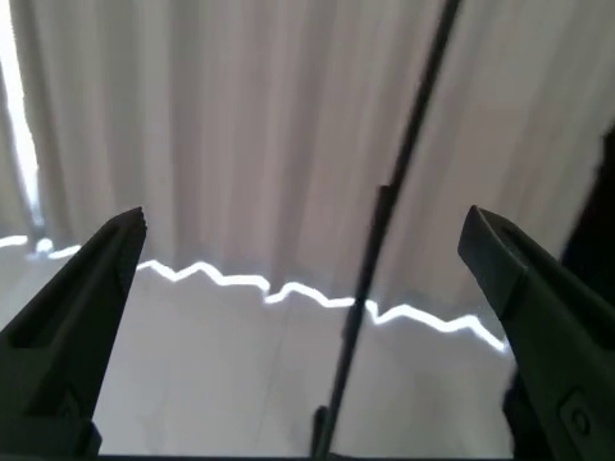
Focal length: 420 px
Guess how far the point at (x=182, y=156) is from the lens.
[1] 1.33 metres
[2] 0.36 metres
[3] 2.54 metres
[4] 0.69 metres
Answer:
1
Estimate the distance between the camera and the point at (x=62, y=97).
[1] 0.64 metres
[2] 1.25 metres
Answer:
2
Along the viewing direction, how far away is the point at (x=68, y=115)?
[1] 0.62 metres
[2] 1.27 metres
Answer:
2
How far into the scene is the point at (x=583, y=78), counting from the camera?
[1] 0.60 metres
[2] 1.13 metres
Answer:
2
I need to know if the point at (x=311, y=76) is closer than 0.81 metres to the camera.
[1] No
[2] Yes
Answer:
1
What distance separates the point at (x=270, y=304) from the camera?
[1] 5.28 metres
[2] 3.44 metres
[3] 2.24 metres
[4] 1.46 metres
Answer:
4
